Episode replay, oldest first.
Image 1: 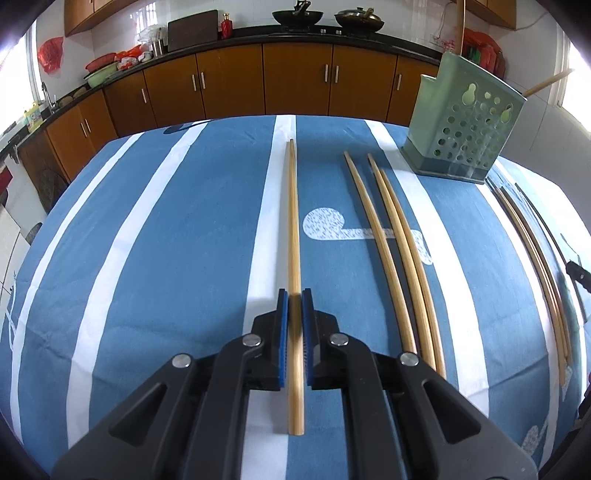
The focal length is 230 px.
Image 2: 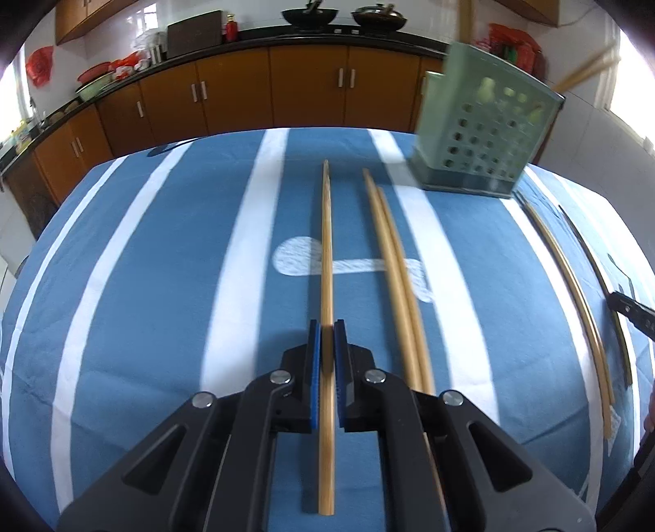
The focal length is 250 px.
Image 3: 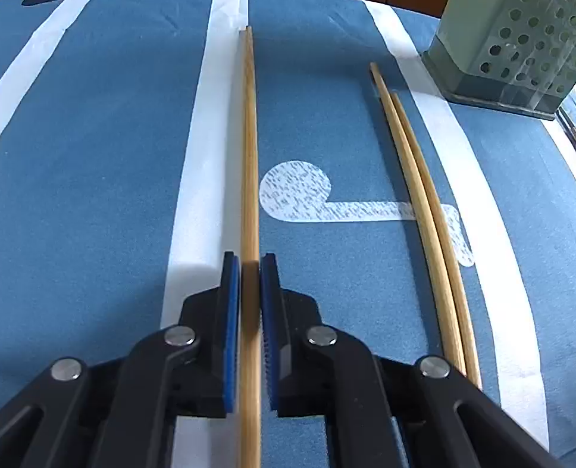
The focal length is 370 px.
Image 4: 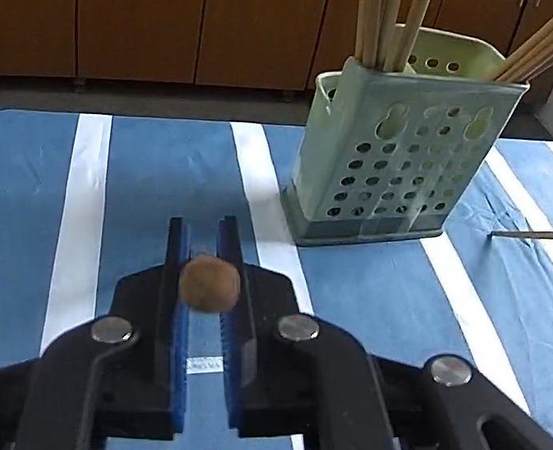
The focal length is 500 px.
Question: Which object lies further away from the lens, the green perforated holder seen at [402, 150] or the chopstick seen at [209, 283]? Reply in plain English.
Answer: The green perforated holder is deeper.

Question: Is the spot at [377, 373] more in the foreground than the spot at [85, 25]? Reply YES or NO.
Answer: YES

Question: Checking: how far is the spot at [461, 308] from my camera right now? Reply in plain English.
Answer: Depth: 346 millimeters.

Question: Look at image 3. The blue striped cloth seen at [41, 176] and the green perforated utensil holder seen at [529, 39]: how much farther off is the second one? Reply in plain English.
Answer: 39 millimeters.

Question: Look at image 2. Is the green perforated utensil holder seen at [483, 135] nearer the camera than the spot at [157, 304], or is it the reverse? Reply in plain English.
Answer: It's the spot at [157, 304].

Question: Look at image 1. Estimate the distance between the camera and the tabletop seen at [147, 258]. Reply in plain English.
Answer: The camera is 150 millimeters from the tabletop seen at [147, 258].

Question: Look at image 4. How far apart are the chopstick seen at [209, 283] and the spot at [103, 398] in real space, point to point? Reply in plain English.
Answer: I get 30 millimeters.

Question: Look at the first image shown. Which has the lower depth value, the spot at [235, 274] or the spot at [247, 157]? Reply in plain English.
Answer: The spot at [235, 274] sits closer.

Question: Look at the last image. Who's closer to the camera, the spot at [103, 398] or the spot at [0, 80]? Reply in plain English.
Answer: That's the spot at [103, 398].

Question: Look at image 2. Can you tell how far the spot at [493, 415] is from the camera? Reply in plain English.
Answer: Around 101 millimeters.

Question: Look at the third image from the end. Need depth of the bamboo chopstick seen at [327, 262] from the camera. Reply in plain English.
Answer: It's roughly 159 millimeters from the lens.

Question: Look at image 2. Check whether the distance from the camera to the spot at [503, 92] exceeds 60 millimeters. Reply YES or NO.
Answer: YES

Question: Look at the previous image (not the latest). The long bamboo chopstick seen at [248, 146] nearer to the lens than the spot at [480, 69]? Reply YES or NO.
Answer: YES

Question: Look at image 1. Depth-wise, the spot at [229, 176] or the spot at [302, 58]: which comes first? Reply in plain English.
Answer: The spot at [229, 176] sits closer.

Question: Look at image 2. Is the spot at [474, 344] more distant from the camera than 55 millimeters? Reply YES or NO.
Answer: YES

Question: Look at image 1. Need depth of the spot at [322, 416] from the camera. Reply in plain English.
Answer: 92 millimeters or so.

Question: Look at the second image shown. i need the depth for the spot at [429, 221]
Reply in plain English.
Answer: Roughly 196 millimeters from the viewpoint.

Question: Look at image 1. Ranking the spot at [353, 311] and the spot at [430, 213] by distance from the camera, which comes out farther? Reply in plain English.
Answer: The spot at [430, 213], I'd say.

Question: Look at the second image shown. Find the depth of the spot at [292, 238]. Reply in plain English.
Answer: 177 millimeters, roughly.

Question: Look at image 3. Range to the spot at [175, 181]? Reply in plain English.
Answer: 152 millimeters or so.

